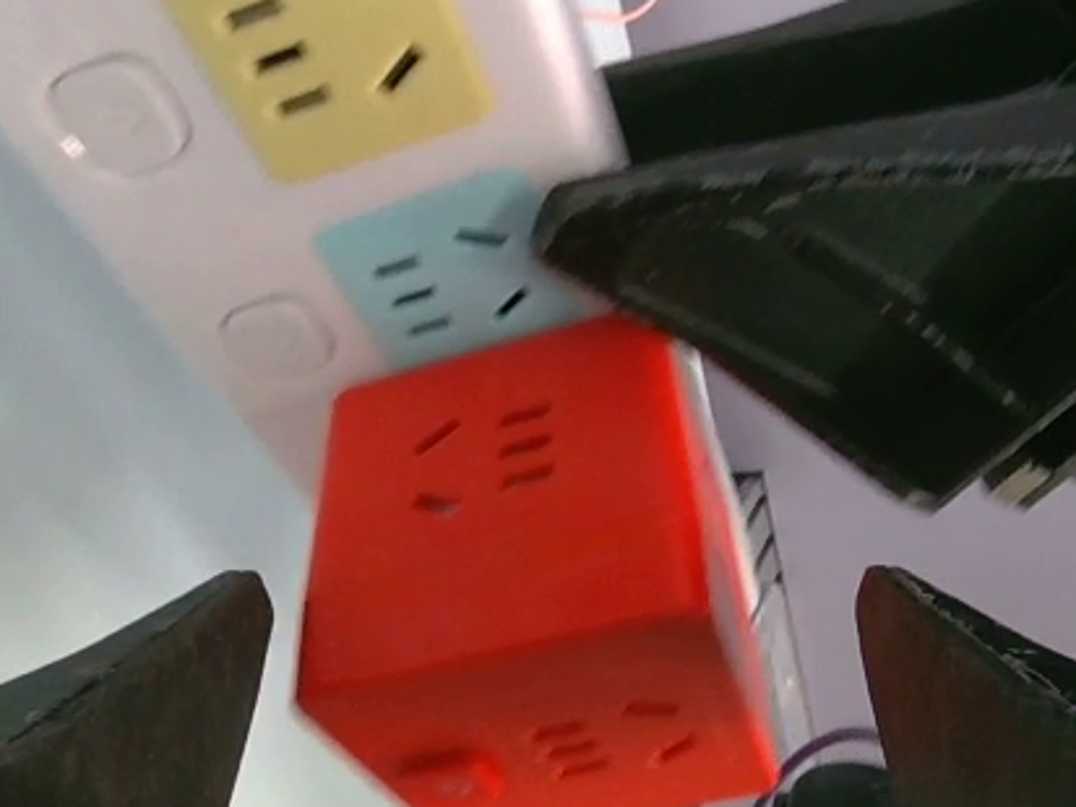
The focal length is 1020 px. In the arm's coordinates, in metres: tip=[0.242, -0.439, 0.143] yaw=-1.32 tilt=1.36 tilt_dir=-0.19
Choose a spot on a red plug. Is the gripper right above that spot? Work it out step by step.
Red plug: at (514, 584)
Going straight down, the gripper lands at: (558, 594)
Gap right in the picture: about -0.005 m
Gap up in the picture: about 0.001 m
Picture right, in the arm's axes = (cos(yaw), sin(yaw)) = (cos(-1.32), sin(-1.32)) = (0.248, -0.969)
Picture up, in the arm's axes = (-sin(yaw), cos(yaw)) = (0.969, 0.248)
Move = gap right * picture right + gap up * picture up = -0.005 * (0.248, -0.969) + 0.001 * (0.969, 0.248) = (0.000, 0.005) m
New position = tip + move = (0.242, -0.439) + (0.000, 0.005) = (0.242, -0.434) m
Length of the move = sqrt(0.000^2 + 0.005^2) = 0.005 m
Lined up (within 0.02 m)? 0.005 < 0.02, so yes
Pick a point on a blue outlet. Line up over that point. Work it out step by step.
Blue outlet: at (420, 285)
Going straight down, the gripper lands at: (558, 594)
Gap right in the picture: about -0.003 m
Gap up in the picture: about 0.052 m
Picture right, in the arm's axes = (cos(yaw), sin(yaw)) = (cos(-1.32), sin(-1.32)) = (0.248, -0.969)
Picture up, in the arm's axes = (-sin(yaw), cos(yaw)) = (0.969, 0.248)
Move = gap right * picture right + gap up * picture up = -0.003 * (0.248, -0.969) + 0.052 * (0.969, 0.248) = (0.050, 0.016) m
New position = tip + move = (0.242, -0.439) + (0.050, 0.016) = (0.292, -0.423) m
Length of the move = sqrt(0.050^2 + 0.016^2) = 0.052 m
Already lined up (within 0.02 m)? 0.052 >= 0.02, so no
